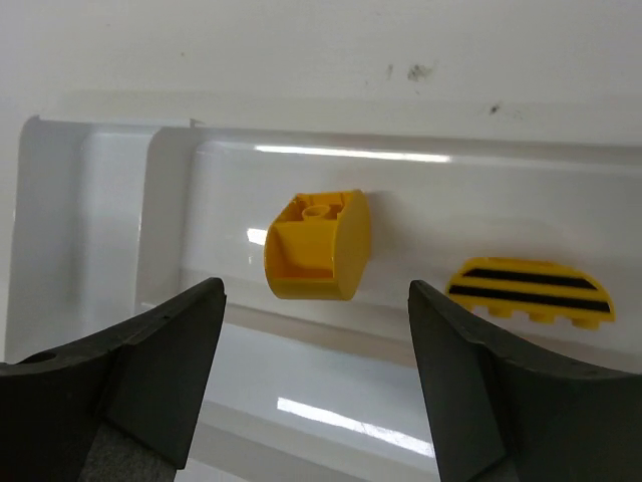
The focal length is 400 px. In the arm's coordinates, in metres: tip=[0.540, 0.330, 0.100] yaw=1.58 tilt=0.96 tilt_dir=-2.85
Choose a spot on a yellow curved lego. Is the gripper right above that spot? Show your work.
Yellow curved lego: pixel (319, 246)
Spot straight below the gripper: (331, 285)
Error right in the picture ≈ -0.004 m
Error up in the picture ≈ 0.017 m
Picture right, in the arm's axes = (cos(yaw), sin(yaw)) = (cos(1.58), sin(1.58)) = (-0.009, 1.000)
Picture up, in the arm's axes = (-sin(yaw), cos(yaw)) = (-1.000, -0.009)
Move = error right × picture right + error up × picture up = -0.004 × (-0.009, 1.000) + 0.017 × (-1.000, -0.009) = (-0.017, -0.004) m
New position = tip + move = (0.540, 0.330) + (-0.017, -0.004) = (0.523, 0.326) m
Distance to move = √((-0.017)² + (-0.004)²) = 0.017 m
Lined up (within 0.02 m)? 0.017 < 0.02, so yes
